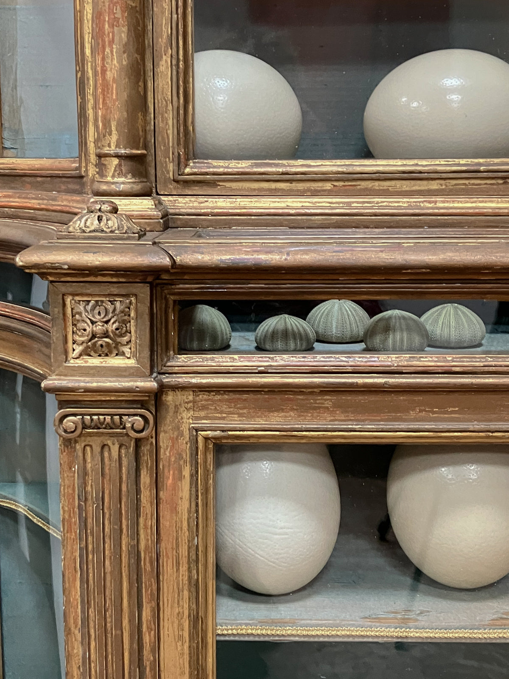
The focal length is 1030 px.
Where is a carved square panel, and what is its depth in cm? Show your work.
Pixel: (100, 329)
Opposite edges: (65, 320), (135, 338)
Apparent span = sqrt((135 - 65)**2 + (338 - 320)**2) = 72 px
Physical span ~ 6.5 cm
Distance from the camera = focal length * physical span / apparent span = 1030 * 6.5 / 72 = 93.0 cm
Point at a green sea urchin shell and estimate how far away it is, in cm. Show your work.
Pixel: (453, 326)
Opposite edges: (420, 319), (485, 333)
Apparent span = sqrt((485 - 420)**2 + (333 - 319)**2) = 66 px
Physical span ~ 6.2 cm
Distance from the camera = focal length * physical span / apparent span = 1030 * 6.2 / 66 = 96.8 cm
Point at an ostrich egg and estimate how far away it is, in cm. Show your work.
Pixel: (275, 514)
Opposite edges: (270, 593), (280, 445)
Apparent span = sqrt((280 - 270)**2 + (593 - 445)**2) = 148 px
Physical span ~ 14.5 cm
Distance from the camera = focal length * physical span / apparent span = 1030 * 14.5 / 148 = 100.9 cm
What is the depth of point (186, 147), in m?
0.98
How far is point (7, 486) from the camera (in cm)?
113.9
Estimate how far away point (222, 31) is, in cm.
98.5
